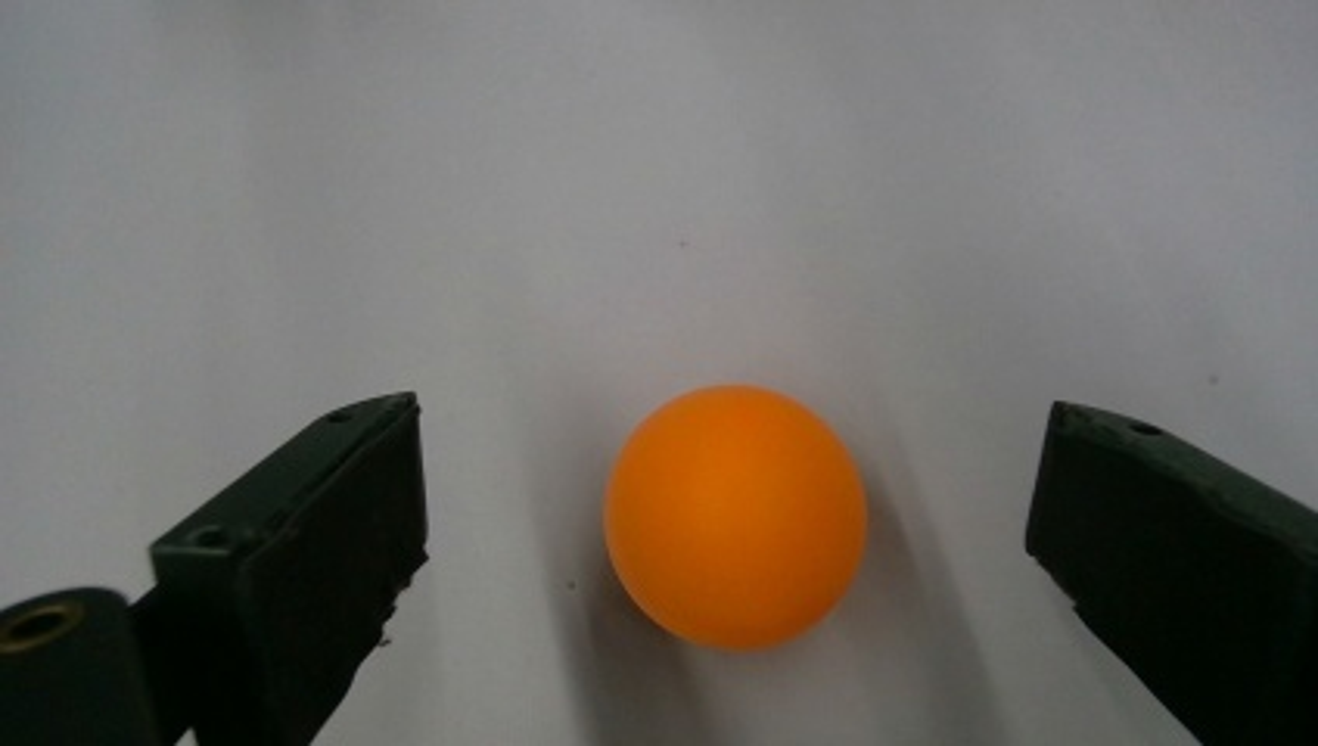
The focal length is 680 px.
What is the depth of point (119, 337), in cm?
15.0
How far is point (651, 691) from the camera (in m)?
0.117
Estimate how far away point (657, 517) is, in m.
0.094
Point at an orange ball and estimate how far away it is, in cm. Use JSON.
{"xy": [738, 514], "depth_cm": 8.9}
